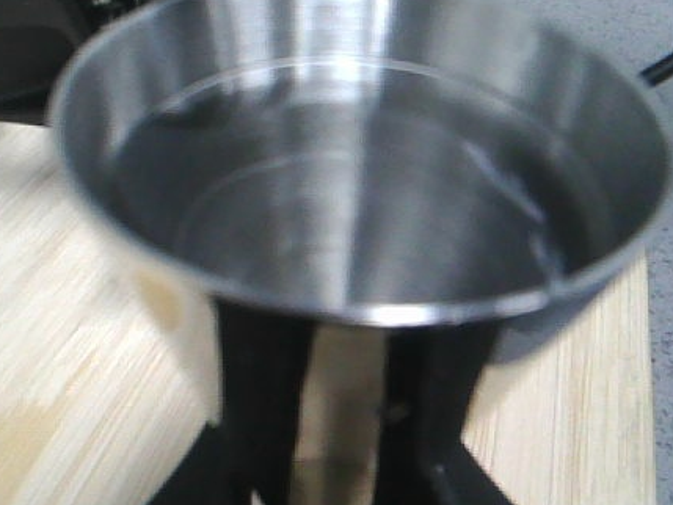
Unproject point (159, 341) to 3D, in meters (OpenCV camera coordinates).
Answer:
(-0.044, 0.022, 0.194)

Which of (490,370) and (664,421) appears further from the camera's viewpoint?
(664,421)

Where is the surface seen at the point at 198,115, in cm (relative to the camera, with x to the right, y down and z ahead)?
(-1.9, -1.9, 10.5)

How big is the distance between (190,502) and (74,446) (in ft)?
0.31

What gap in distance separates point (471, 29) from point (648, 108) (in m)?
0.03

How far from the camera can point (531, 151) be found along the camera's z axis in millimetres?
107

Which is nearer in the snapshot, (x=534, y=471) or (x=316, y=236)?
(x=316, y=236)

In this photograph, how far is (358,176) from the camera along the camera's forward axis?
0.12 m

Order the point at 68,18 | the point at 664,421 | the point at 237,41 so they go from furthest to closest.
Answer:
the point at 664,421, the point at 68,18, the point at 237,41

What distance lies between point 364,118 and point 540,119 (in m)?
0.03

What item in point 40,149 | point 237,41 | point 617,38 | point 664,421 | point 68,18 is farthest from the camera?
point 617,38

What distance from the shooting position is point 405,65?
11.0 cm

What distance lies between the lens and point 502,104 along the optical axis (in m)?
0.11

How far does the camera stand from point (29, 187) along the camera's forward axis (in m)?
0.23

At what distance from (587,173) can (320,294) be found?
0.141 ft

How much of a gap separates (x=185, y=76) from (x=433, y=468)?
0.06 m

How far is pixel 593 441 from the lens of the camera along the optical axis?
192 mm

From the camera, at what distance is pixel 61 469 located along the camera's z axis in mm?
165

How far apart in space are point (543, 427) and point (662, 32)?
1.001ft

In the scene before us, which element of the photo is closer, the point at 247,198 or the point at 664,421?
the point at 247,198

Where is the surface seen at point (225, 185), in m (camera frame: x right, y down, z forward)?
(-0.016, -0.010, 0.112)

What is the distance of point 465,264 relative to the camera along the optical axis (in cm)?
11.6

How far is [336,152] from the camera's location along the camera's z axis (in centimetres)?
11.5
